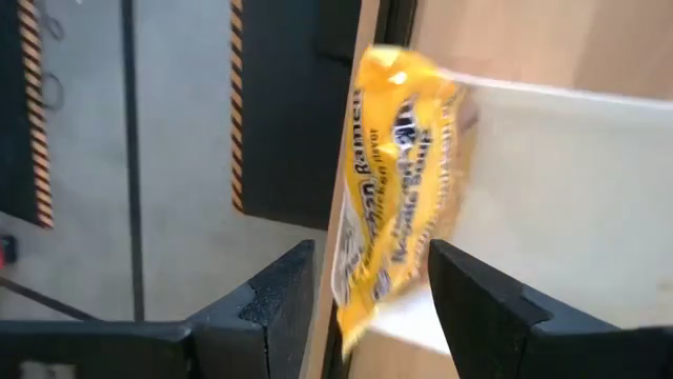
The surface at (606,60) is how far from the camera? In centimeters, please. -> roughly 19.4 centimetres
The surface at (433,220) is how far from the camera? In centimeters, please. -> roughly 18.2 centimetres
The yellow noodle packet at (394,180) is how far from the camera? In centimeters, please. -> roughly 14.3 centimetres
